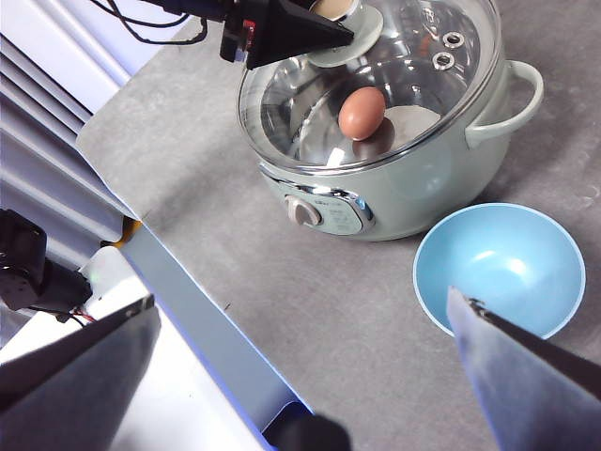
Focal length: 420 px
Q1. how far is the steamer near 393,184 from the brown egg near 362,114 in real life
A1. 11.5 cm

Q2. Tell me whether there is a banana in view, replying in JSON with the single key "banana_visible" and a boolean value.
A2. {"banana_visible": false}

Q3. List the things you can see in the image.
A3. Electric pot, lid, egg, blue bowl, robot grippers, cables

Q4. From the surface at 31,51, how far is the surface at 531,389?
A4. 150.7 cm

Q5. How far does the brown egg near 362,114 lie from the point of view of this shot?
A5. 41.9 cm

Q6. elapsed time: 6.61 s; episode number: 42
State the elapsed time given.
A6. The elapsed time is 6.61 s.

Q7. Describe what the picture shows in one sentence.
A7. A robot's black gripper holds the knob of a glass lid at a pale green electric pot, with a brown egg showing and a light blue bowl beside it on a grey surface.

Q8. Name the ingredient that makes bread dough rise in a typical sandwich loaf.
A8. Yeast

